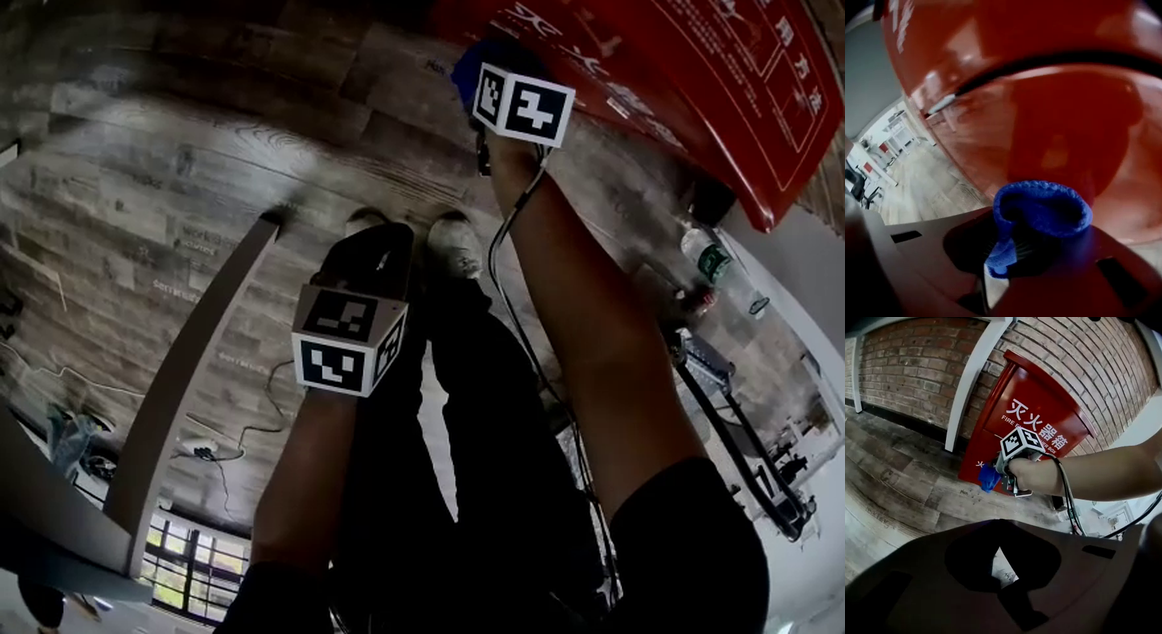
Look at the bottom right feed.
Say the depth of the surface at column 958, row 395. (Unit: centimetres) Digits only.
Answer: 29.4
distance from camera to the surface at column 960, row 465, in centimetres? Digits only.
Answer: 52.2
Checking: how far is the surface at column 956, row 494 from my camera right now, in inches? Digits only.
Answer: 16.6
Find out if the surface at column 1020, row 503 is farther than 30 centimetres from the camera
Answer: yes
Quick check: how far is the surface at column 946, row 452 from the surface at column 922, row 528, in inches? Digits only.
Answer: 17.1
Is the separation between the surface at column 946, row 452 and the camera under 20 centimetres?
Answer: no
